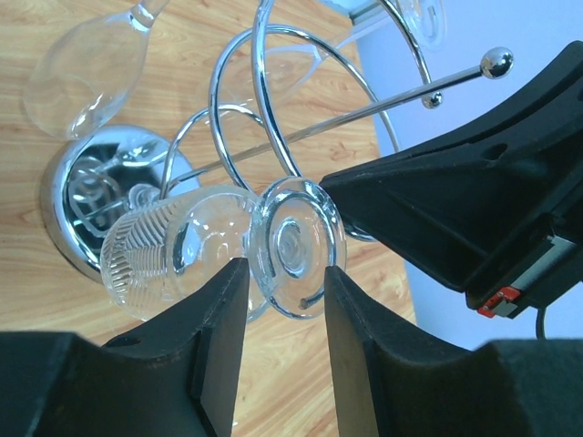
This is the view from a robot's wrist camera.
Could you tell me how far apart the point at (466, 33) and the point at (28, 104) really are?
0.717 m

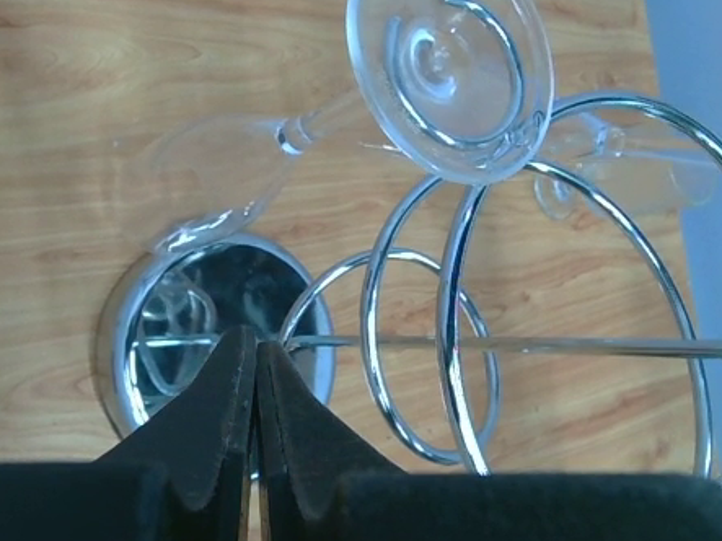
Could you tell me how far apart the point at (88, 435) and the point at (440, 440) really are?
0.257 m

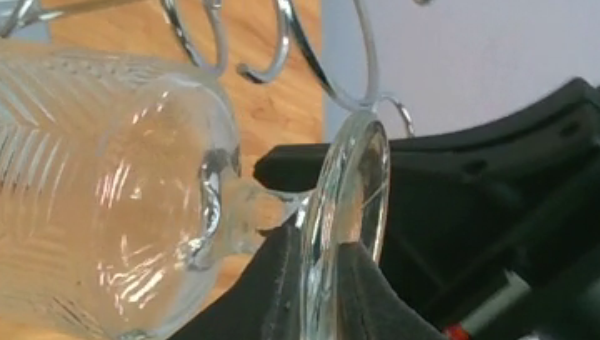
Could you tell me how far apart the point at (149, 19) and the point at (457, 94) really are?
0.449 m

